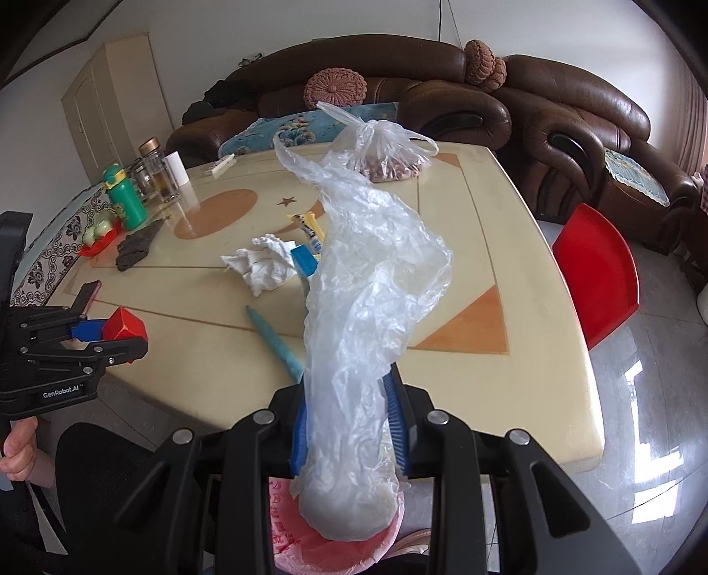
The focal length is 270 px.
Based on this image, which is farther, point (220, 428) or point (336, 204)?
point (220, 428)

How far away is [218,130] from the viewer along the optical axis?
3.892 feet

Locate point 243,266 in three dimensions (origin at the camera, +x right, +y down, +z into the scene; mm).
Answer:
(-139, -41, 333)

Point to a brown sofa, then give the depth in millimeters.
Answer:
(442,88), 816 millimeters

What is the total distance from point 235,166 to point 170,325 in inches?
24.30

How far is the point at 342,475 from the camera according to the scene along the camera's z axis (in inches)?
2.91

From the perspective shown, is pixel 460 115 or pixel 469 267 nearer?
pixel 469 267

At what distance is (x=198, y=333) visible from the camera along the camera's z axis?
1.000ft

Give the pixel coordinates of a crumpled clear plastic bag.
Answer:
(371, 283)

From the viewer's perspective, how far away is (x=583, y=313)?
366 millimetres

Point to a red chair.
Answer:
[597,270]

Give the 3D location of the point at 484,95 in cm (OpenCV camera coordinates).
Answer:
(53.8, -82.0, 76.8)

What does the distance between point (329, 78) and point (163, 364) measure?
161.8cm

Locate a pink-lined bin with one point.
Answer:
(336,546)

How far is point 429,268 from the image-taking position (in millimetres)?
118

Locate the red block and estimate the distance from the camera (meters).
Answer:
[126,327], 0.152 meters

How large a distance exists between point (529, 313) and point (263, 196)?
1.721 feet

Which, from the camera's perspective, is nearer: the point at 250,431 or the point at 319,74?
the point at 250,431

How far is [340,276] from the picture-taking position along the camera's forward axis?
0.113 metres

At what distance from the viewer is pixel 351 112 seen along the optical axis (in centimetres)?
112.1

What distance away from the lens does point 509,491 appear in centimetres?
4.9

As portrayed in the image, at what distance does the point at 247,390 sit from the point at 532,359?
295 mm
